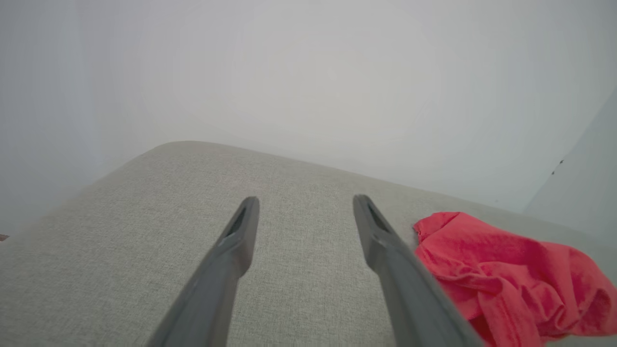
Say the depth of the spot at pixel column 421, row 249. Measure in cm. about 28.0 centimetres
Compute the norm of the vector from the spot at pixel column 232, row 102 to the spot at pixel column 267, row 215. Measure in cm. about 38.0 centimetres
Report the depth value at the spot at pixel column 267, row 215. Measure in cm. about 31.7 centimetres
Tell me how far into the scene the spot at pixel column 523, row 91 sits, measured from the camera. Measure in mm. about 584 millimetres
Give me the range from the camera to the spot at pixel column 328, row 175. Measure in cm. about 43.7 centimetres
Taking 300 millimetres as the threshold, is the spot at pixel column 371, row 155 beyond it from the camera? yes
